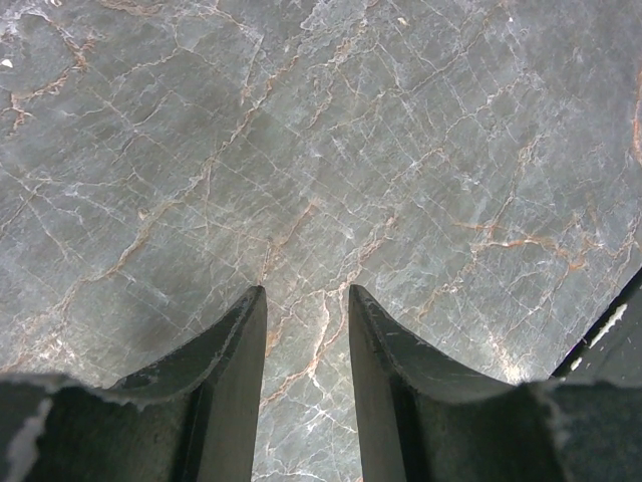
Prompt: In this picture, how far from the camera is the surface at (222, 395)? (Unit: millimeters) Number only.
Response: 79

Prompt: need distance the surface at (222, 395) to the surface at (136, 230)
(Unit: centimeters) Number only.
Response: 12

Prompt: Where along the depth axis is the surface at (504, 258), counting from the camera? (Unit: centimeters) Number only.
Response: 26

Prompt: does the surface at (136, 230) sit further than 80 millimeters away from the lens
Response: yes

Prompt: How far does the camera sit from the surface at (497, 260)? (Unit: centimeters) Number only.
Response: 25

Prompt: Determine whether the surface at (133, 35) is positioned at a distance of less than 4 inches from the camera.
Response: no

